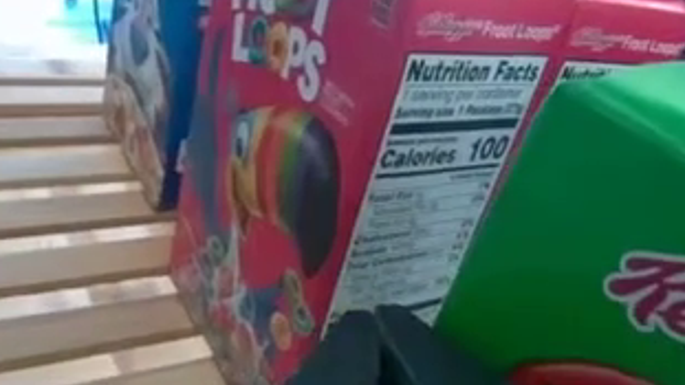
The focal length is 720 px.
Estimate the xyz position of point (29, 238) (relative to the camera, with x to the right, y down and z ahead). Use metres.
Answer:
(-0.099, 0.015, 0.222)

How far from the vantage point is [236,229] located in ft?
0.575

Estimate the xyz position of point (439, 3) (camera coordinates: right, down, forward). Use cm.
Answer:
(1.6, -3.2, 12.2)

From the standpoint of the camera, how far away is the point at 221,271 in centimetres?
18.5

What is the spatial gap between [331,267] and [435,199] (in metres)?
0.026

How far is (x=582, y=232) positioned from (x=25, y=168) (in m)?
0.217

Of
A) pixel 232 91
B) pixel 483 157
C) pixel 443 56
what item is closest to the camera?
pixel 443 56

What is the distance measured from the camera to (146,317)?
7.97 inches

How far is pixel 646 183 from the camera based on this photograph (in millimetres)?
73

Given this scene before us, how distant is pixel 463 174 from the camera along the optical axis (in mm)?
149

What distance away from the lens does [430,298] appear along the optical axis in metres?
0.167

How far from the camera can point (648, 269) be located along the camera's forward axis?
2.91 inches

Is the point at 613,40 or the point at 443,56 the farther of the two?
the point at 613,40

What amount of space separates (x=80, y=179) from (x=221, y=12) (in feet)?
0.355

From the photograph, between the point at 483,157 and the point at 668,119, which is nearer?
the point at 668,119

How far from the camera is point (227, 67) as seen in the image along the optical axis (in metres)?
0.173

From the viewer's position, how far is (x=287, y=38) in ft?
0.492

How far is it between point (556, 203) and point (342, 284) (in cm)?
7.2

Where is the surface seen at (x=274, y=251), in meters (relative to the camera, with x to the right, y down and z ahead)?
(-0.016, 0.013, 0.161)

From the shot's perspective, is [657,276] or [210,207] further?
[210,207]

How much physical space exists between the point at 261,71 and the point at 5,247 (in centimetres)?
11.1

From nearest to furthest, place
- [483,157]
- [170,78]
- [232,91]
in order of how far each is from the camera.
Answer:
1. [483,157]
2. [232,91]
3. [170,78]

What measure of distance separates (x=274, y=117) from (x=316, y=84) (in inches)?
0.69
